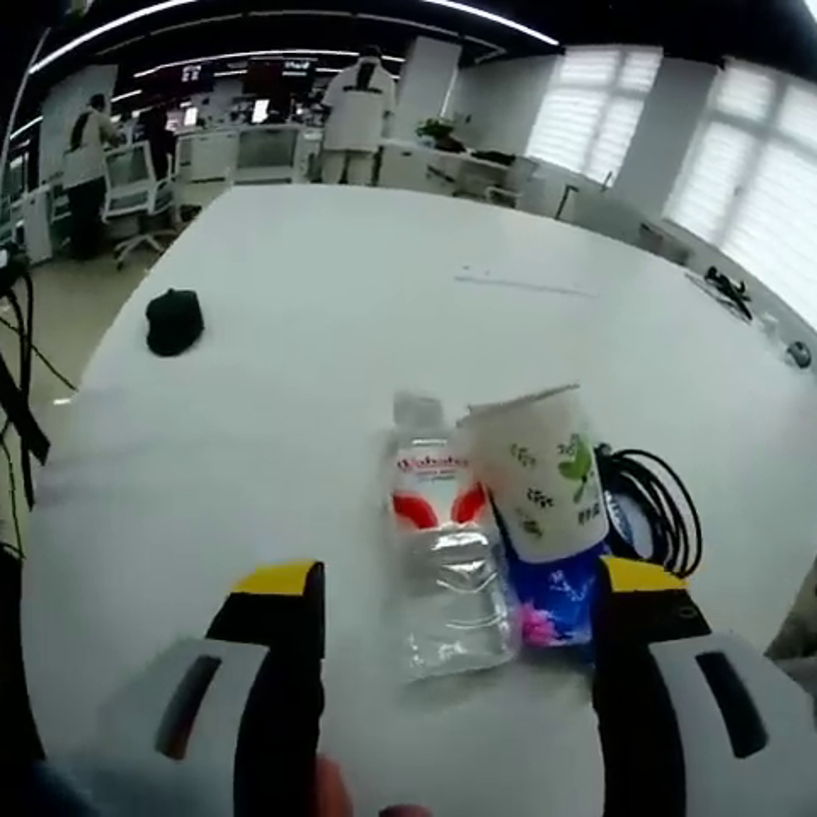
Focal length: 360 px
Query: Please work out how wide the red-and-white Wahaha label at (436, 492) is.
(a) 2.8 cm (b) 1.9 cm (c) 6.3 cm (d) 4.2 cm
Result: d
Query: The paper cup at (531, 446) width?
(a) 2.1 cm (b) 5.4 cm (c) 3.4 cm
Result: b
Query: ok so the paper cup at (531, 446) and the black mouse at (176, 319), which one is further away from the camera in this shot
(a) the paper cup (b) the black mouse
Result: b
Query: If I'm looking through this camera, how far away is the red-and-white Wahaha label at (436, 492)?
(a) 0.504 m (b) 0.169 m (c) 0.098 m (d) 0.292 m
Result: b
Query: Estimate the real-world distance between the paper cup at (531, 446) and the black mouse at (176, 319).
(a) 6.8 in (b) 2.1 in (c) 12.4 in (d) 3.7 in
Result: c
